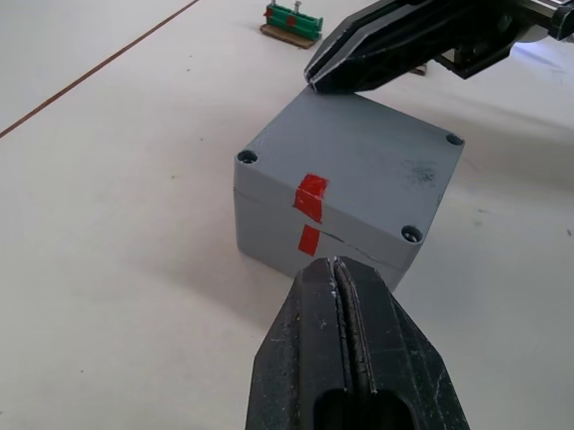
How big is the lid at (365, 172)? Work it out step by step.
Real size: about 7.4 cm
Edge pixels: (265, 129), (438, 204)
Size in pixels = sqrt((438 - 265)^2 + (204 - 129)^2) = 189 px
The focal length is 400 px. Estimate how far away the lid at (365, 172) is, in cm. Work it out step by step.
Distance from the camera = focal length * real size / size in pixels = 400 * 7.4 / 189 = 15.7 cm
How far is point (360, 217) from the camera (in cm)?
13.8
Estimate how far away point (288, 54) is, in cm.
30.3
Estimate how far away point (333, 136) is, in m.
0.163
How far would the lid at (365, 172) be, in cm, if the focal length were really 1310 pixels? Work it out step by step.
Distance from the camera = focal length * real size / size in pixels = 1310 * 7.4 / 189 = 51.3 cm
